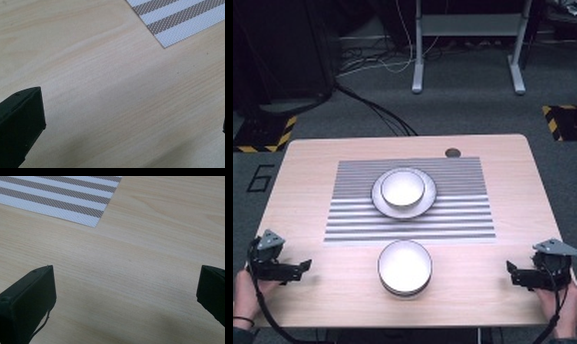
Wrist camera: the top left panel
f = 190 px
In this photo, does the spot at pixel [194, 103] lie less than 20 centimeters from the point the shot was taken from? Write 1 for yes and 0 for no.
1

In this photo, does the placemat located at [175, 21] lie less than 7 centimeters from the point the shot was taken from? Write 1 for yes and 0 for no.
0

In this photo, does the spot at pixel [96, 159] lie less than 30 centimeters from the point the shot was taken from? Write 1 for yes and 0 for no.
1

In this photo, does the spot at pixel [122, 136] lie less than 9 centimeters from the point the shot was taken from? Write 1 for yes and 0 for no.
0

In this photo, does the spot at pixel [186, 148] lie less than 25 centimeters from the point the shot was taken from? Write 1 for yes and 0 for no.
1

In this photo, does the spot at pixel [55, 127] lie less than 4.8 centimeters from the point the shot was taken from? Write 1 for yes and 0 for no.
0

